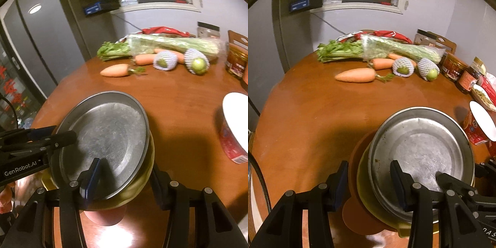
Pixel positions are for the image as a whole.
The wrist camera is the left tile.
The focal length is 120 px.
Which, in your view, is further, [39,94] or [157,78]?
[39,94]

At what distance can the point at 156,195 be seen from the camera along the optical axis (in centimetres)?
7.4

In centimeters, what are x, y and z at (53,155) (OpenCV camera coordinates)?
(-9.6, 4.2, 13.5)

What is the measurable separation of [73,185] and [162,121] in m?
0.149

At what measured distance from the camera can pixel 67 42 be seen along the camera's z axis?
0.614 metres

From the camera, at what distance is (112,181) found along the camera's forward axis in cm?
10.4

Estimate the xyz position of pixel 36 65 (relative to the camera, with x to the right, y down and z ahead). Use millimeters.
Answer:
(-912, -623, 866)

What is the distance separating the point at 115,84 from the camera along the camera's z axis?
0.882 ft

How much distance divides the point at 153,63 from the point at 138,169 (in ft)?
0.978

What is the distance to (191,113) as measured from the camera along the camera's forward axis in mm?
171

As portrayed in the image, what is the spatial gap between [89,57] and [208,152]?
0.918m

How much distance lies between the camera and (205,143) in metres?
0.135

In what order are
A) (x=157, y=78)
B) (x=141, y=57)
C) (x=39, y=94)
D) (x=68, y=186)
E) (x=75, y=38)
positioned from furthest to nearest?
(x=39, y=94), (x=75, y=38), (x=141, y=57), (x=157, y=78), (x=68, y=186)

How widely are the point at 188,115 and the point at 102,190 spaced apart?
16.3 cm

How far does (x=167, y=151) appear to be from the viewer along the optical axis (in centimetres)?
14.3

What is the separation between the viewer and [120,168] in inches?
4.32

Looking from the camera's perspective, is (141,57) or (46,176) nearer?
(46,176)
